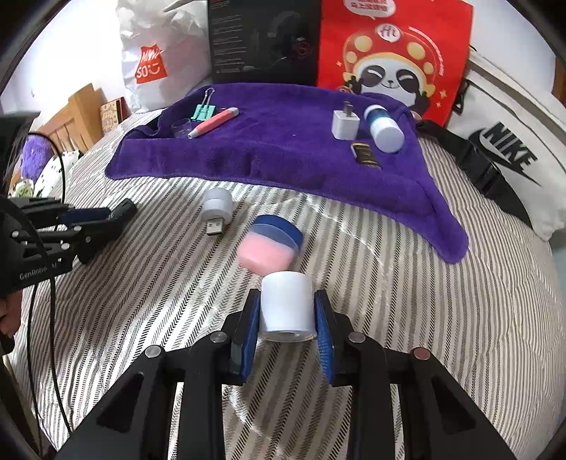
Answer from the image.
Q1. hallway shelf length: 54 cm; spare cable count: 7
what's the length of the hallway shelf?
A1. the hallway shelf is 54 cm long.

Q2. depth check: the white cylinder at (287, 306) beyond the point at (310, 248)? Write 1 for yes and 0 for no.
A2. 0

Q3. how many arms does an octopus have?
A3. eight arms

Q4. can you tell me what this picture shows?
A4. a black gripper holds a small white object over a striped cloth, with a purple cloth and various small items on the table around it.

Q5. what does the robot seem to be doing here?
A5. it seems to be picking up or placing a small white object on the table.

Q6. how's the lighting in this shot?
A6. bright and fairly even

